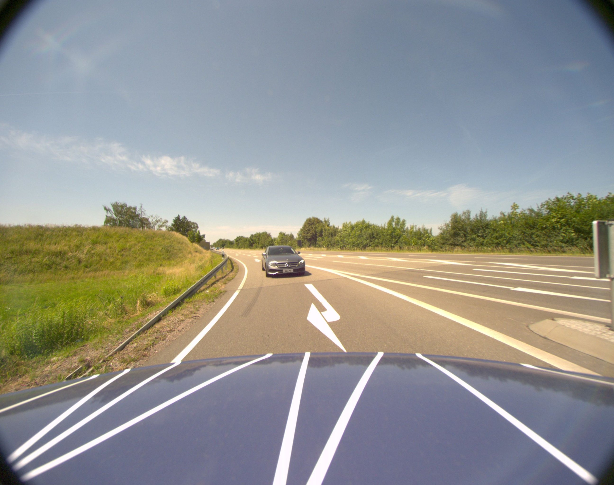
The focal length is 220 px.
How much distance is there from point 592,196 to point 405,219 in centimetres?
1945

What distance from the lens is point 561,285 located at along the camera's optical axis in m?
6.81

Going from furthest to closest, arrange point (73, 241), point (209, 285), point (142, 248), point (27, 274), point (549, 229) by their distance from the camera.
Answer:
point (142, 248) > point (73, 241) > point (27, 274) > point (549, 229) > point (209, 285)

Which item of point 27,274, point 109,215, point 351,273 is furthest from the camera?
point 109,215

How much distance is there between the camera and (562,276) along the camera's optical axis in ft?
27.3

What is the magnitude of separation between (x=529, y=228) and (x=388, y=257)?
1226 cm

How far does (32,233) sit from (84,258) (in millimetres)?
7524

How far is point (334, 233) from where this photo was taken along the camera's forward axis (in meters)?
48.9

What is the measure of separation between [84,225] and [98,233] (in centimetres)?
251

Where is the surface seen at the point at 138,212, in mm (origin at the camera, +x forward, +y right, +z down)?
(77173, -60636, -11577)

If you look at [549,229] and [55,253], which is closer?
[549,229]

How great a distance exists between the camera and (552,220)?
17820mm

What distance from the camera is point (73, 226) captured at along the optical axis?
3234 cm

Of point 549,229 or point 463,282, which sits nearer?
point 463,282

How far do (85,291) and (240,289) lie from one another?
1764cm

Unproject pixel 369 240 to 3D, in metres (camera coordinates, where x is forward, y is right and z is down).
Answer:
(38.11, 10.76, -0.69)

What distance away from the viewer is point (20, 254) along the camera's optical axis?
2447cm

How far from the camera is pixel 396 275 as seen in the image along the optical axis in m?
10.1

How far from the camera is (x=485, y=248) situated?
21762 mm

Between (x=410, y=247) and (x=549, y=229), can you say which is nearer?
(x=549, y=229)

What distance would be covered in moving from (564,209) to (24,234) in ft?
190

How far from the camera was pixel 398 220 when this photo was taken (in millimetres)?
35830

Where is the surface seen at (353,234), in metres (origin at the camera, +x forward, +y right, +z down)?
(41.36, 8.66, -1.97)
